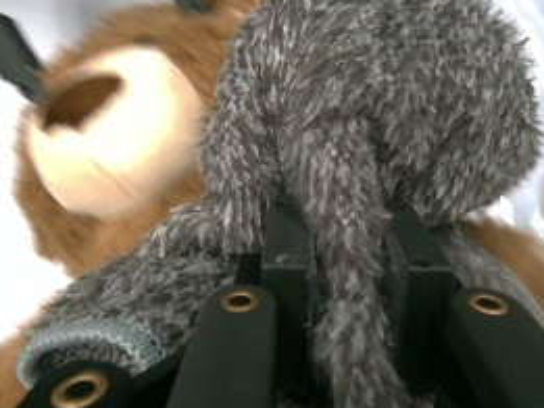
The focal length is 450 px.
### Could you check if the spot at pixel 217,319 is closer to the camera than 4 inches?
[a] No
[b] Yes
b

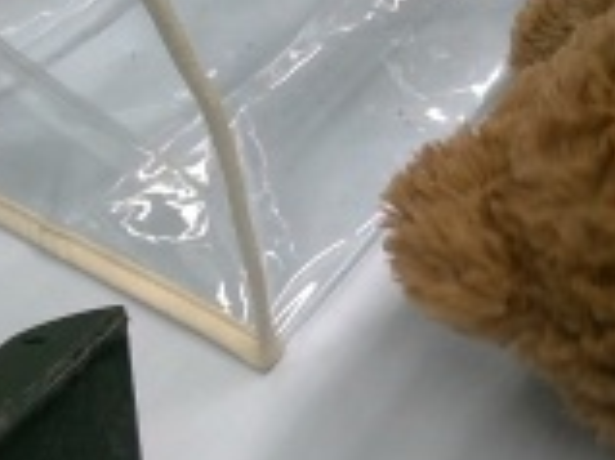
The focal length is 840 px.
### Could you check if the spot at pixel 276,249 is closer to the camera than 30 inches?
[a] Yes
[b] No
a

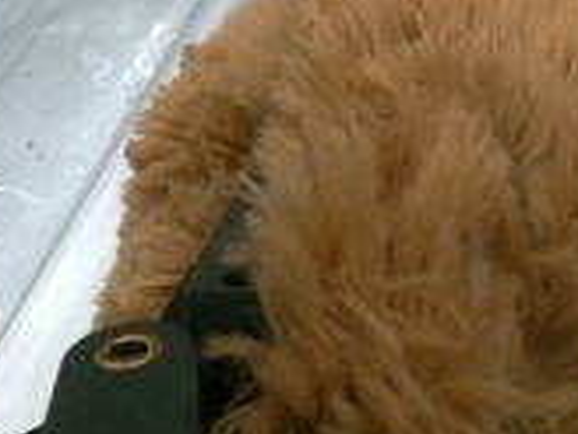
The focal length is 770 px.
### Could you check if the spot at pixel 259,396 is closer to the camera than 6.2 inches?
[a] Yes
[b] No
a

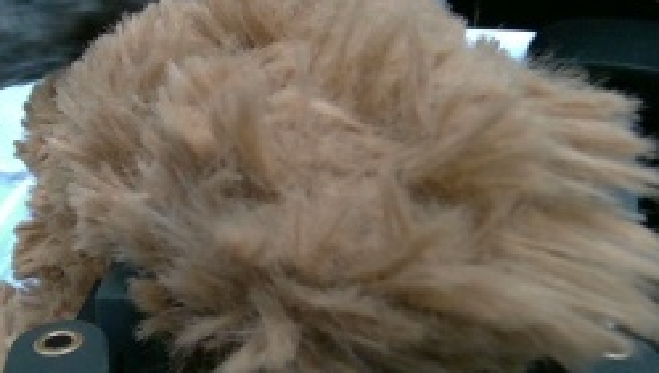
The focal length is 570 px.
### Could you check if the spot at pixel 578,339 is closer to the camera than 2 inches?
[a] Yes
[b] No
b

